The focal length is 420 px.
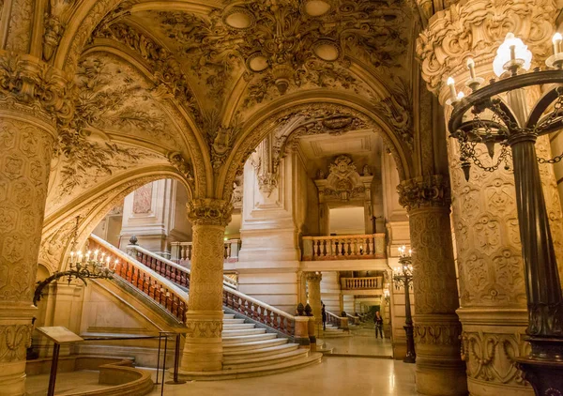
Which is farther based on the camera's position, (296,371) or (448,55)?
(296,371)

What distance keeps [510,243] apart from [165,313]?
348 inches

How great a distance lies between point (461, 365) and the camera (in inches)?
257

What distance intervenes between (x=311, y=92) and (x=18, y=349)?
7.01 m

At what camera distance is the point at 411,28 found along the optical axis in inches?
276

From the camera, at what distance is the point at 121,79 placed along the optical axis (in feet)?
25.8

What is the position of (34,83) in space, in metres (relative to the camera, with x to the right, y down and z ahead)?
(-2.28, -1.05, 3.88)

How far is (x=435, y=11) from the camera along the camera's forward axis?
3715mm

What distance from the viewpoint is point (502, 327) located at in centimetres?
284

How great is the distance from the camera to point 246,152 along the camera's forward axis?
9.45 m

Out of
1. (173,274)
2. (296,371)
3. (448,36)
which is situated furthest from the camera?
(173,274)

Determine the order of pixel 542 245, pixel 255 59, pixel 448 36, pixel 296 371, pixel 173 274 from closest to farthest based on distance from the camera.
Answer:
pixel 542 245
pixel 448 36
pixel 255 59
pixel 296 371
pixel 173 274

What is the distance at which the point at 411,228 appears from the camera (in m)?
7.58

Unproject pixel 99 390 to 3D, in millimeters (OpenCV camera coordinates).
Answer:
(-2322, 2466, 5387)

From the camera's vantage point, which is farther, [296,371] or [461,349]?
[296,371]

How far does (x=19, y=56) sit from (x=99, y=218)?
8134mm

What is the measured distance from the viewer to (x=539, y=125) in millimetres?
2408

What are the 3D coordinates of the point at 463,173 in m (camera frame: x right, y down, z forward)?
(1.43, -0.20, 3.32)

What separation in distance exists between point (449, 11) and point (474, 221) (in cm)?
174

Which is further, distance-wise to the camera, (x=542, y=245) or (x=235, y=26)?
(x=235, y=26)

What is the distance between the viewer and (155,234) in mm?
15688

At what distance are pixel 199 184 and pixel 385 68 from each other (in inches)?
175

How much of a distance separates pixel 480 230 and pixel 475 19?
164cm
